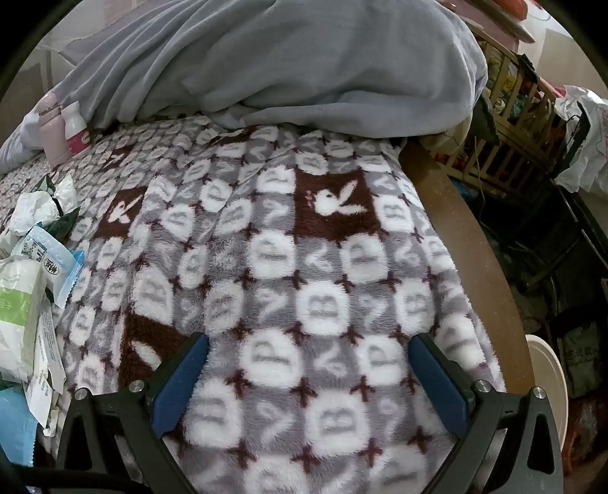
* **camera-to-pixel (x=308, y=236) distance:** 12.6 centimeters.
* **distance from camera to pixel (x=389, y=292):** 11.2 centimeters.
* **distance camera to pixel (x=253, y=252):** 11.7 centimeters.
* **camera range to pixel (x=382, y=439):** 7.1 centimeters.
